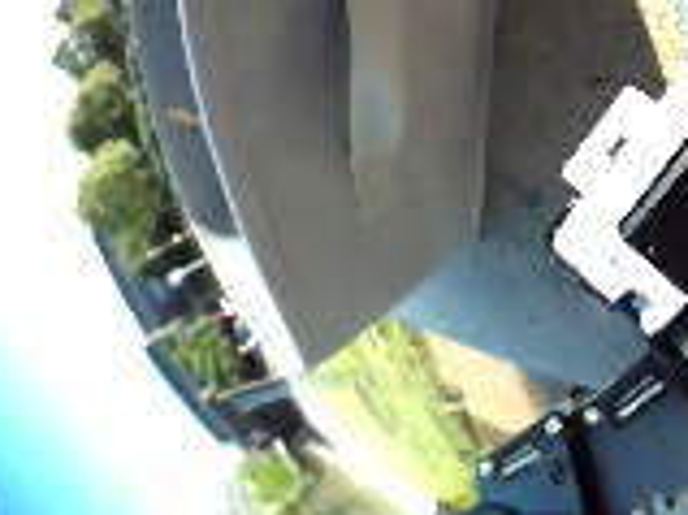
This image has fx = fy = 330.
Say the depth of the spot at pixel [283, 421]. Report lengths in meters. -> about 6.391m
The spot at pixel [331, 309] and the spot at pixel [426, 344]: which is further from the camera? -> the spot at pixel [426, 344]
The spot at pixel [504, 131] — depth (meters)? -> about 0.174m
